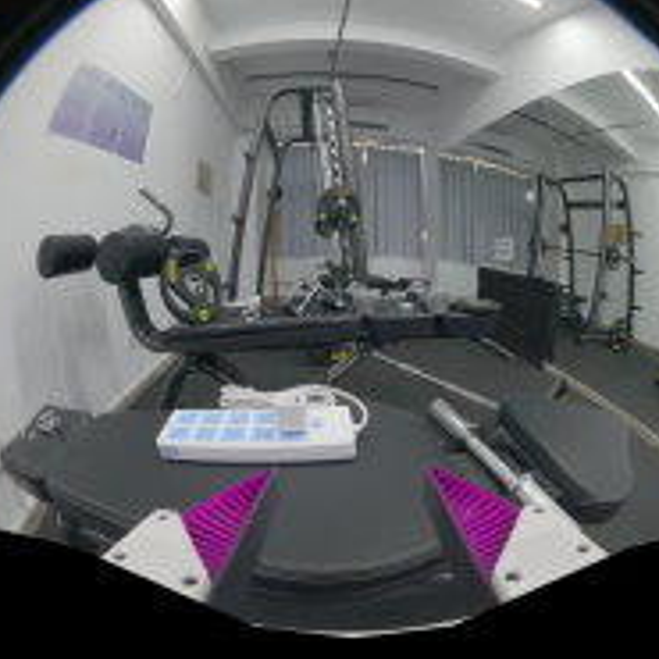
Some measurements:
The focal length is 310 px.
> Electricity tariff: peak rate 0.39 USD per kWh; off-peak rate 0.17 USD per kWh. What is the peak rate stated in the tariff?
The stated peak rate is 0.39 USD per kWh.
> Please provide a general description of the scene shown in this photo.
The photo shows an exercise room with white walls, dark flooring and a large mirror on the right. Padded black benches stand in the foreground and middle, with a tall weight machine behind them and curtained windows at the back. A white power strip with a coiled cable rests on the nearest bench, and two gripper fingers with purple ridged surfaces extend into view from below.
> Let me know the depth of the black padded bench at 365,457. Roughly is fine. Write numbers in words.
forty-one centimetres
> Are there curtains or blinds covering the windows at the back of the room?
Yes, there are.
> Give me the range from the camera to the white plug-like block at 293,418. Roughly is fine. Write numbers in words.
forty-one centimetres
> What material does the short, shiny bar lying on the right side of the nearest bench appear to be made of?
Metal
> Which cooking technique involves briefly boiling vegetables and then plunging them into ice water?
Blanching
